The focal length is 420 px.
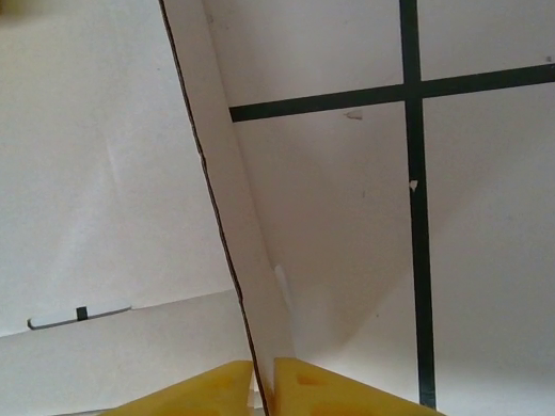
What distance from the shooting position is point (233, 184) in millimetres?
107

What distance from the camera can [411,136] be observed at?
10.3 cm

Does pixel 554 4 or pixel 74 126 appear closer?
pixel 554 4

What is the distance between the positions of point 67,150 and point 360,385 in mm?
104

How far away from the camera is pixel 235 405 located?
0.221 feet

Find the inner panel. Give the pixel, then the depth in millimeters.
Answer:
[73,179], 124 millimeters

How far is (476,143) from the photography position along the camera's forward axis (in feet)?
0.330

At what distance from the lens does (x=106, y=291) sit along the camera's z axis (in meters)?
0.124

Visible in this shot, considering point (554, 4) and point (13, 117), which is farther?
point (13, 117)

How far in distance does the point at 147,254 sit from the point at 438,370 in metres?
0.084

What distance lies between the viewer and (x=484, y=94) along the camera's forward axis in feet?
0.327

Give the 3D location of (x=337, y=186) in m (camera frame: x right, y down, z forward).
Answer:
(0.015, -0.005, 0.108)

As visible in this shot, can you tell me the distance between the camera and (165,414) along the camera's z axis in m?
0.068

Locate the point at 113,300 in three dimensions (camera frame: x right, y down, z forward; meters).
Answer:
(-0.050, 0.028, 0.124)

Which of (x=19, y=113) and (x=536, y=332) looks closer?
(x=536, y=332)

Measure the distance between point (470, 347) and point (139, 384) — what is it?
0.094 m

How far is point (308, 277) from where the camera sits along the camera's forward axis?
0.364 feet

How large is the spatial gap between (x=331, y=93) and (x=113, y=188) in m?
0.067
